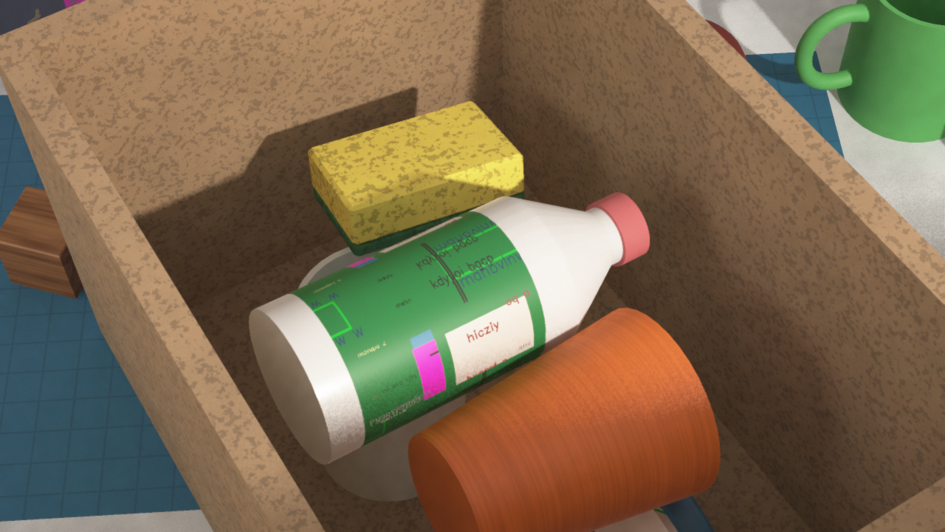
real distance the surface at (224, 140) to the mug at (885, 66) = 370 millimeters
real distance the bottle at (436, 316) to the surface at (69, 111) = 201 millimeters
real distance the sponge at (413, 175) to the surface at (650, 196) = 117 millimeters
